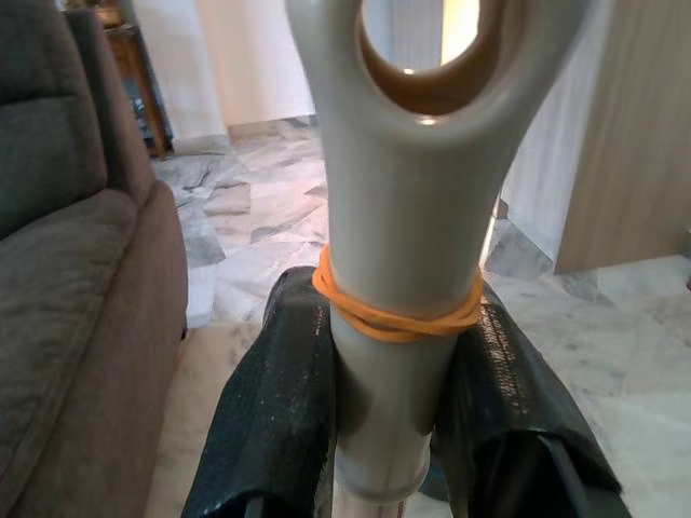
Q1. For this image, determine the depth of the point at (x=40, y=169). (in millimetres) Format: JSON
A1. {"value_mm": 823}

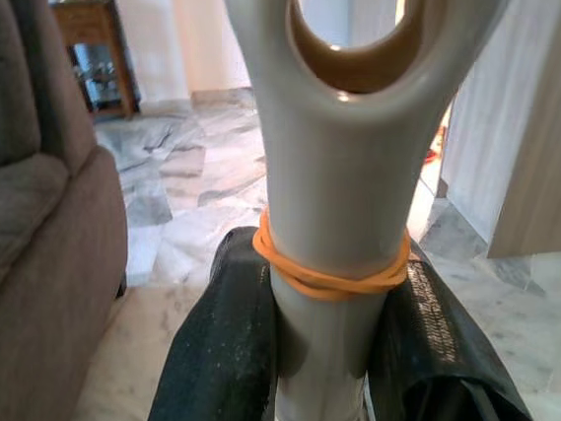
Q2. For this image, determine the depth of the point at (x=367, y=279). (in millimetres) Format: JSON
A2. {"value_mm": 61}

